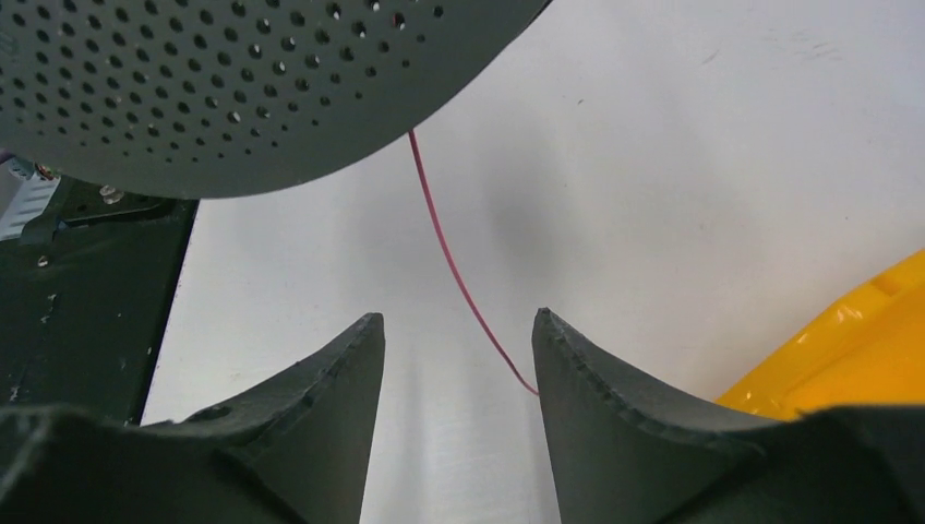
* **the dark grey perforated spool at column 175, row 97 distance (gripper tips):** 96 mm
